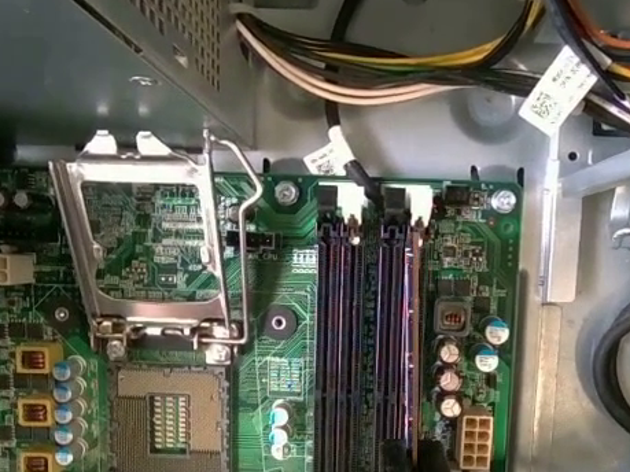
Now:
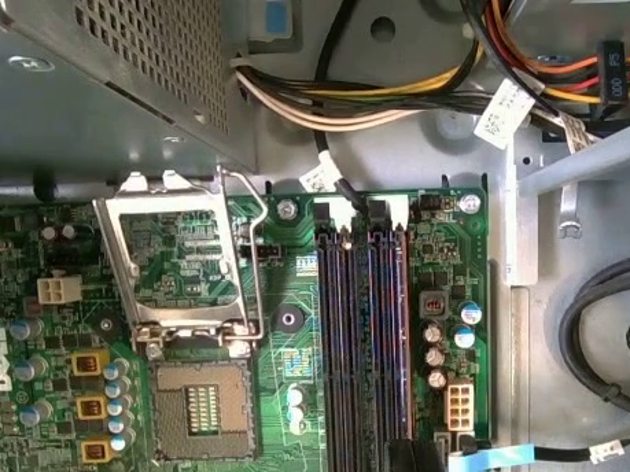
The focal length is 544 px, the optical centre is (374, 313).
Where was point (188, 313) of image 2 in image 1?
[159, 307]
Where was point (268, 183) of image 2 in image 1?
[266, 161]
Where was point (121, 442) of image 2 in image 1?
[68, 455]
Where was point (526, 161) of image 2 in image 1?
[572, 156]
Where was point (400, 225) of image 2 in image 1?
[420, 220]
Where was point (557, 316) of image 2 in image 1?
[593, 341]
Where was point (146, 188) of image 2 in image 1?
[115, 152]
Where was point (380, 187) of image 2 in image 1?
[398, 175]
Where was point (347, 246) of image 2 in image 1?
[355, 241]
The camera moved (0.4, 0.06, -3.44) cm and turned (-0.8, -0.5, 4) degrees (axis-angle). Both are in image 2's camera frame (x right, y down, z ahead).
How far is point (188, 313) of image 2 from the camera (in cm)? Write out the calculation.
Same point in image 1: (159, 307)
Lens distortion: small
With the camera's turn undone = (159, 307) rotated by (0.8, 0.5, -4) degrees = (164, 314)
Shift in x = 164 − 188 = -24 px
Pixels from centre = 164 − 374 = -210 px
Depth = (focal length × move right − pixels from centre × move ahead) / shift = (544 × 0.4 − (-210) × (-3.44)) / (-24) = (217.6 − 722.4) / (-24) = -504.8 / (-24) = 21.0 cm
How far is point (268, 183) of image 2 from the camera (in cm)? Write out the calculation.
Same point in image 1: (266, 161)
Lens distortion: small
With the camera's turn undone = (266, 161) rotated by (0.8, 0.5, -4) degrees = (260, 161)
Shift in y = 161 − 183 = -22 px
Pixels from centre = 161 − 313 = -152 px
Depth = (focal length × move down − pixels from centre × move ahead) / shift = (544 × 0.06 − (-152) × (-3.44)) / (-22) = (32.64 − 522.88) / (-22) = -490.24 / (-22) = 22.3 cm
